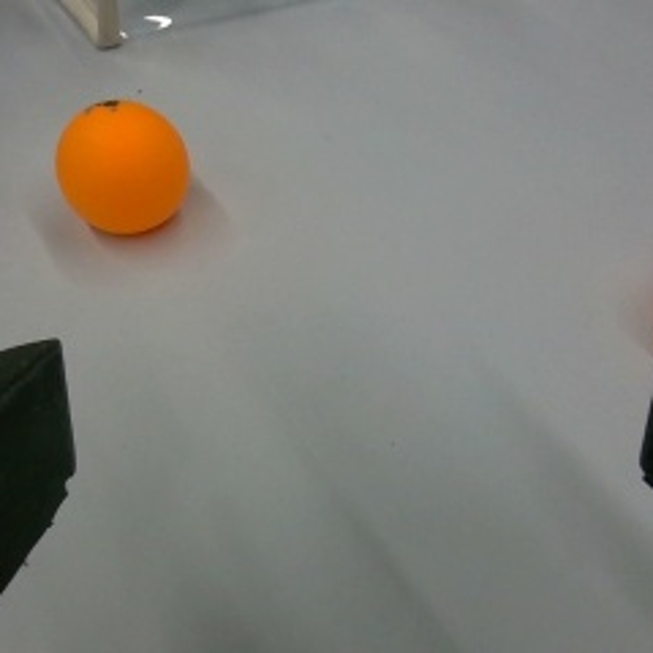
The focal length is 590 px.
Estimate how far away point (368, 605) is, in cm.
13.1
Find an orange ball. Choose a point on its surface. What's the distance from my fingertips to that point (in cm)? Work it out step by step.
Where the fingertips would meet: pixel (353, 360), depth ≈ 11.2 cm
Orange ball: pixel (121, 156), depth ≈ 16.6 cm
Ahead = object depth − fingertip depth = 16.6 − 11.2 = 5.4 cm
Right of the fingertips ≈ -6.1 cm
Down from the fingertips ≈ -5.4 cm
Distance = √(ahead² + right² + down²) = √(5.4² + (-6.1)² + (-5.4)²) = 9.8 cm
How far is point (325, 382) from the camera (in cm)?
16.5
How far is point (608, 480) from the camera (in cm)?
15.3
